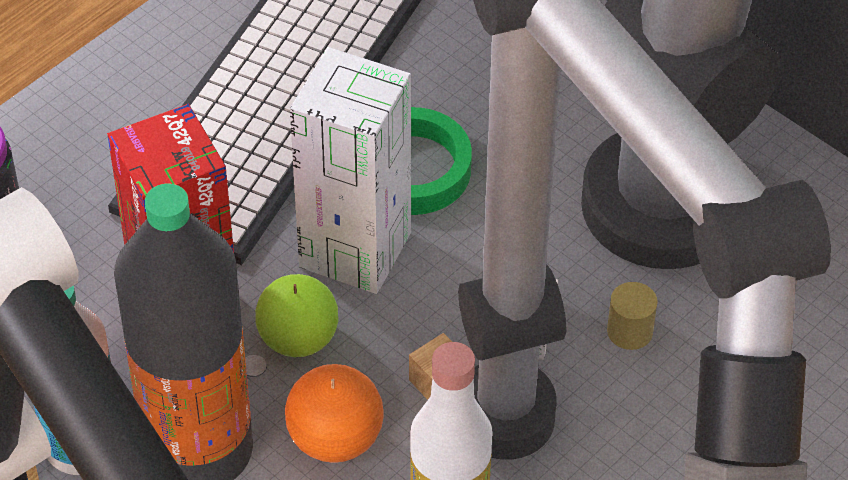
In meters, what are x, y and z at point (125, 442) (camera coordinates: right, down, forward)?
(-0.168, 0.114, 1.308)

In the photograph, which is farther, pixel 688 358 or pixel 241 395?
pixel 688 358

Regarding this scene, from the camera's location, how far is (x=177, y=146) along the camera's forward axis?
5.856 feet

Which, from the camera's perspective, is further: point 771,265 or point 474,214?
point 474,214

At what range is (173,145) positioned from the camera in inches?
70.29

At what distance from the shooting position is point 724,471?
4.643 feet

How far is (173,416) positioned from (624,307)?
388 millimetres

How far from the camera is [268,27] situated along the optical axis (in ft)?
6.956

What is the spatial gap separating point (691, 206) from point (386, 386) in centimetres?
52.0

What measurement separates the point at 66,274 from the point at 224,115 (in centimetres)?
72.7

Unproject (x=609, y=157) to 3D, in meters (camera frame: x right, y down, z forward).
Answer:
(0.160, -0.071, 2.001)

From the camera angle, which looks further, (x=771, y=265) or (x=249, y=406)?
(x=249, y=406)

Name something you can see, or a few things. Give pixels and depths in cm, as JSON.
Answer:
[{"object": "coin", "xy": [255, 365], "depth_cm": 190.3}, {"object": "cylinder", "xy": [632, 315], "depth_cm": 188.7}]

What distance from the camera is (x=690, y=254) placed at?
76.90 inches

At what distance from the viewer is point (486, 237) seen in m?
1.675

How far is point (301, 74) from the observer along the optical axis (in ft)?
6.832

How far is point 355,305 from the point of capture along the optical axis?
1.944 meters

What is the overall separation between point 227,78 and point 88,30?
1283 millimetres
